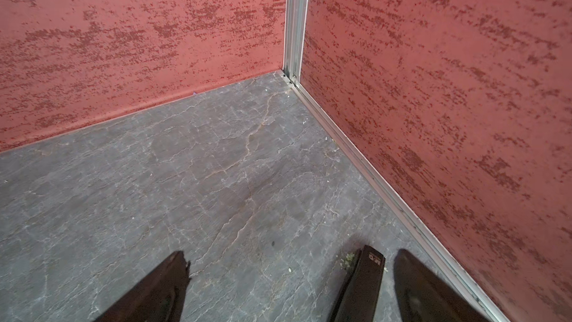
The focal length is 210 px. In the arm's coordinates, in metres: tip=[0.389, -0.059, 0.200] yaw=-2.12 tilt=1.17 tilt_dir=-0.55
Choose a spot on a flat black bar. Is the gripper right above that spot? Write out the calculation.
Flat black bar: pixel (360, 292)
Where the gripper would land: (285, 307)
Offset right in the picture ≈ 0.077 m
Offset up in the picture ≈ 0.010 m
Picture right, in the arm's axes = (cos(yaw), sin(yaw)) = (cos(-2.12), sin(-2.12)) = (-0.522, -0.853)
Picture up, in the arm's axes = (-sin(yaw), cos(yaw)) = (0.853, -0.522)
Move = offset right × picture right + offset up × picture up = 0.077 × (-0.522, -0.853) + 0.010 × (0.853, -0.522) = (-0.032, -0.071) m
Target = tip + move = (0.389, -0.059) + (-0.032, -0.071) = (0.357, -0.130) m
Length of the move = √((-0.032)² + (-0.071)²) = 0.078 m
Lined up (within 0.02 m)? 0.078 ≥ 0.02, so no
